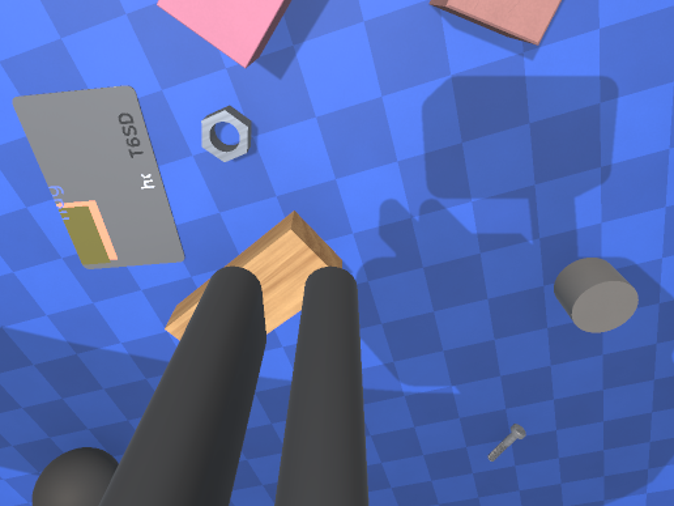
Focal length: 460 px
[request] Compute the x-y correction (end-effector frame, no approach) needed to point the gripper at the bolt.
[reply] right 11.8 cm, down 19.8 cm
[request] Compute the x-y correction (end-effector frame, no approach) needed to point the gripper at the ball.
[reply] left 14.9 cm, down 20.3 cm
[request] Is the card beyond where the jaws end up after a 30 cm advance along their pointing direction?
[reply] no
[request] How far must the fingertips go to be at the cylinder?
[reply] 19.2 cm
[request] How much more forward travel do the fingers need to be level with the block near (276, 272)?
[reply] 12.1 cm
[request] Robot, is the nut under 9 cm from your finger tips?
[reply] no
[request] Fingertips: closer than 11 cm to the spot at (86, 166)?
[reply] no
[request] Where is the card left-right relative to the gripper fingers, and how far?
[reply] left 10.1 cm
